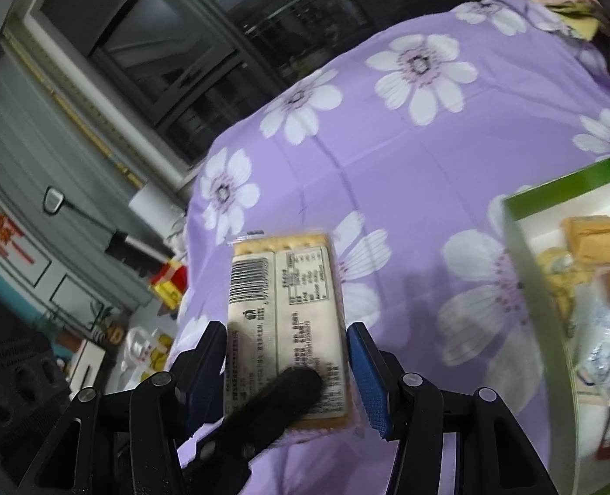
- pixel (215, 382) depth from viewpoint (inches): 3.6
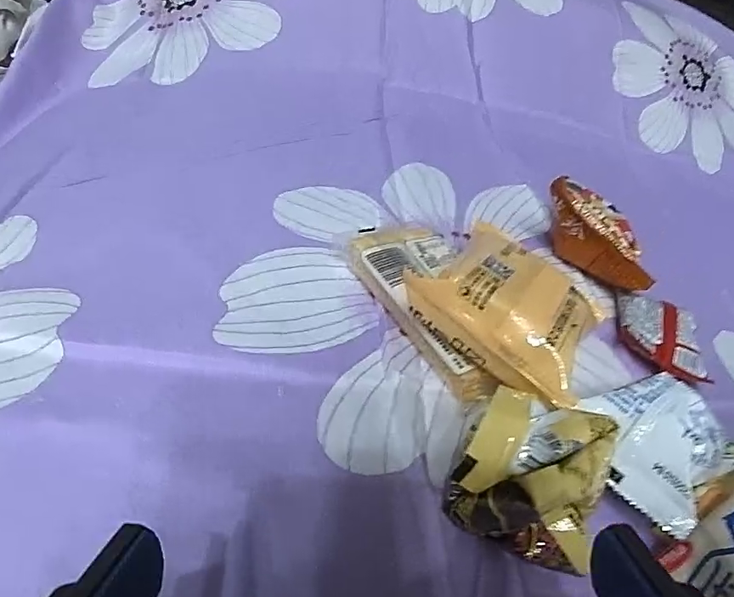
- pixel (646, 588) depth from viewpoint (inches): 2.9
